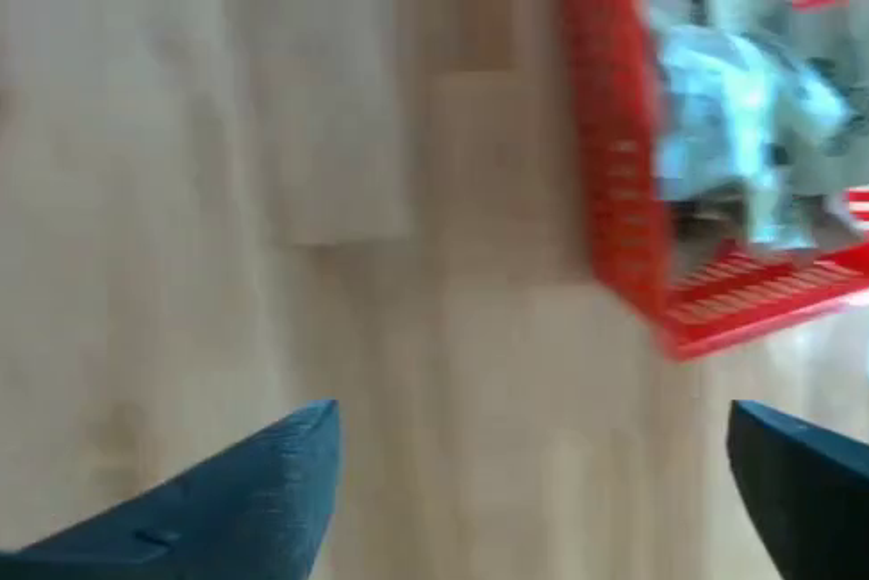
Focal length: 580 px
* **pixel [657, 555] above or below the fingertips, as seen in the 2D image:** Below.
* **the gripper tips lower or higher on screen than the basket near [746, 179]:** Lower.
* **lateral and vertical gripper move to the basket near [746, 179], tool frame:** 7 centimeters right, 3 centimeters up.
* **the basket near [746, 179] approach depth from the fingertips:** 9 centimeters.
